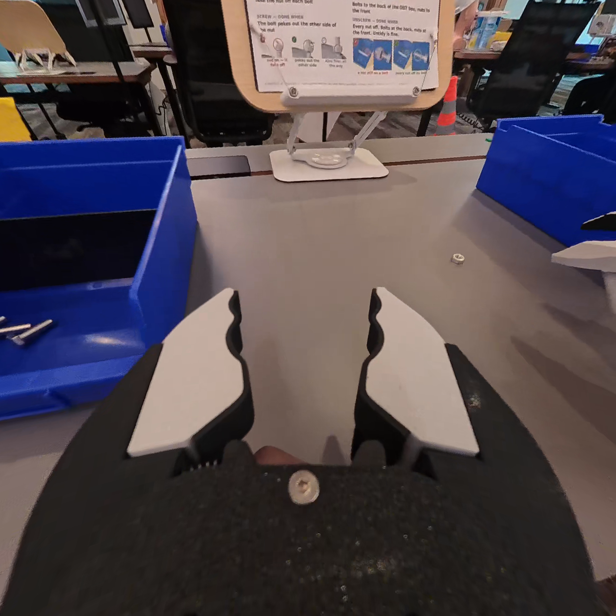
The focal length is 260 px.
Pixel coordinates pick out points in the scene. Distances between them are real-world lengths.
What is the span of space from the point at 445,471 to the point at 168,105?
3001 mm

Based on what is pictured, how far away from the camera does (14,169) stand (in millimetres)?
297

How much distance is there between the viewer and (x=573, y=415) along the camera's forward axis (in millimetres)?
199

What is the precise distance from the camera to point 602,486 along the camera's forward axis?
168 mm

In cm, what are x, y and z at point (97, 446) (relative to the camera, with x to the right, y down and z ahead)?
(-4.8, 3.2, 5.9)

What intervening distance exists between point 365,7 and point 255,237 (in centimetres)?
35.3

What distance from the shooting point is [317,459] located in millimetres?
175

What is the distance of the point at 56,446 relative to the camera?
0.18 m

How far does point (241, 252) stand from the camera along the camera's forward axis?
0.33 m

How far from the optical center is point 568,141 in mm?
456

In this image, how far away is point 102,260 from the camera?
0.26 metres

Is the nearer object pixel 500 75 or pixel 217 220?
pixel 217 220

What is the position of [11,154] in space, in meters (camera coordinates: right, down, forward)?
(-0.332, -0.172, 0.289)

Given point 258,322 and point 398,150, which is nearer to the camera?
point 258,322

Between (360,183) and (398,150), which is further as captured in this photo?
(398,150)

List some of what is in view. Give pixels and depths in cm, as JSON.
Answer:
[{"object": "blue bin", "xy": [83, 266], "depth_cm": 26.1}, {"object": "bolts", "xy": [36, 329], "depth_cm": 23.0}]

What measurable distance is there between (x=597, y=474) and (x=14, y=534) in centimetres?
36.2

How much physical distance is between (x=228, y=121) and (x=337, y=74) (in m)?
1.53
